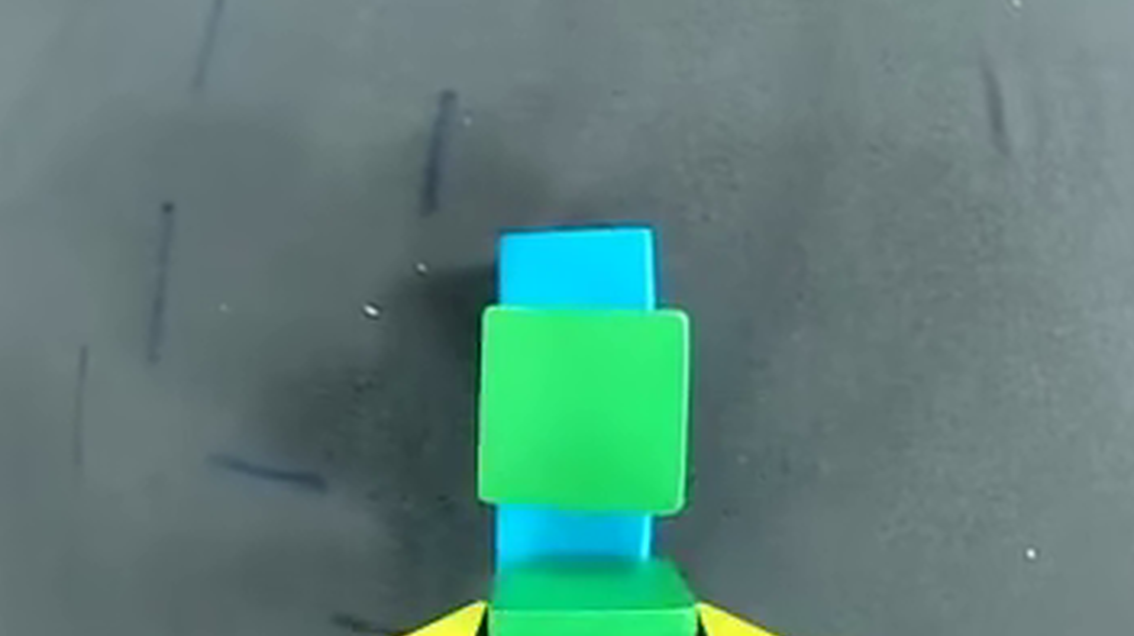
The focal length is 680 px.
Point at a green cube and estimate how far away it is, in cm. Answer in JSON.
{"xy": [583, 389], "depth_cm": 9.7}
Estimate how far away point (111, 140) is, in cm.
17.3
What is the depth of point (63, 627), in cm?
17.0
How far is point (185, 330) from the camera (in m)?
0.167
